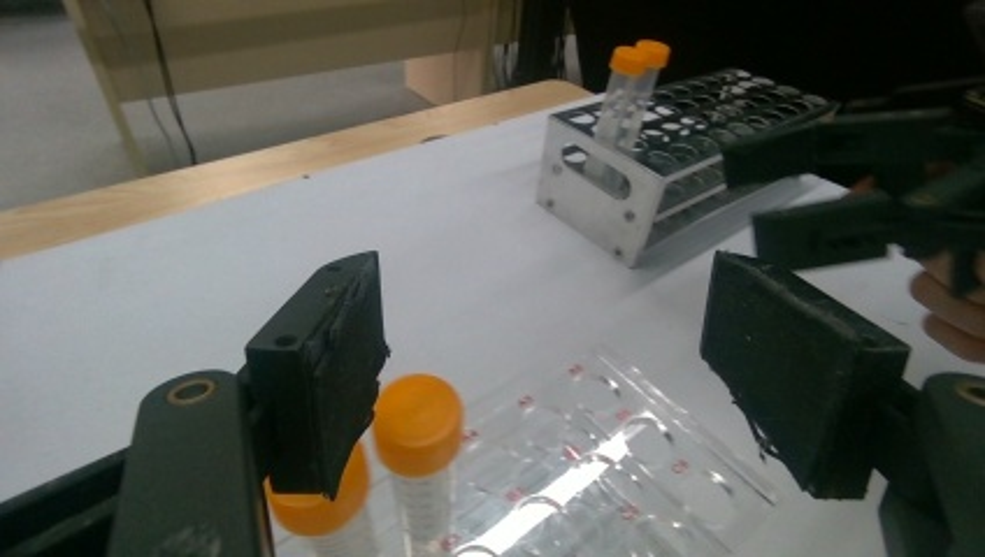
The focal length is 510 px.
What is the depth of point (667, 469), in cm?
16.1
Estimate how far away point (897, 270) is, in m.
0.371
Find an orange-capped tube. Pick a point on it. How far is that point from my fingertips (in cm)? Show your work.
Where the fingertips would meet: pixel (536, 287), depth ≈ 11.2 cm
Orange-capped tube: pixel (419, 418), depth ≈ 11.1 cm
Ahead = object depth - fingertip depth = 11.1 - 11.2 = -0.1 cm
Right of the fingertips ≈ -2.6 cm
Down from the fingertips ≈ 2.9 cm
Straight-line distance = √(ahead² + right² + down²) = √((-0.1)² + (-2.6)² + 2.9²) = 3.9 cm
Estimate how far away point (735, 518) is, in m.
0.152
